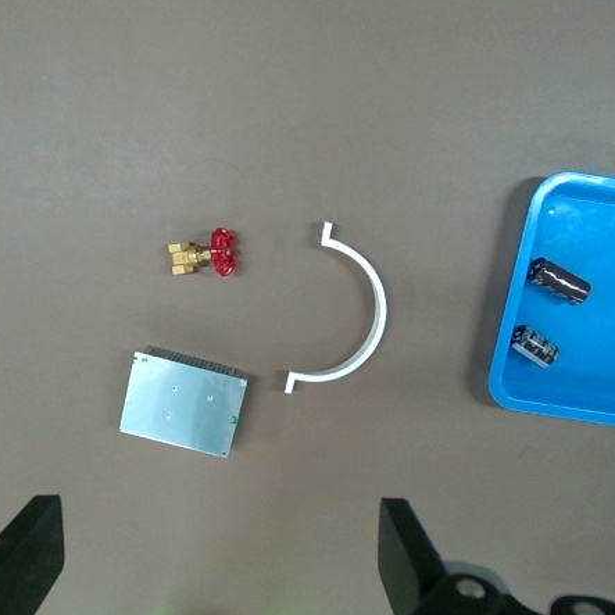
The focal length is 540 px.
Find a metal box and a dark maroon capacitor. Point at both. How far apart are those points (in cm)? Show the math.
Metal box: at (183, 401), depth ≈ 60.7 cm
Dark maroon capacitor: at (544, 272), depth ≈ 57.9 cm
Difference across the image ≈ 41.9 cm
Depth difference = 60.7 - 57.9 = 2.8 cm
Straight-line distance = √(difference across the image² + depth difference²) = √(41.9² + 2.8²) = 42.0 cm
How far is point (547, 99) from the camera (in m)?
0.568
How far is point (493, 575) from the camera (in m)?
0.676
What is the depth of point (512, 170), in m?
0.583
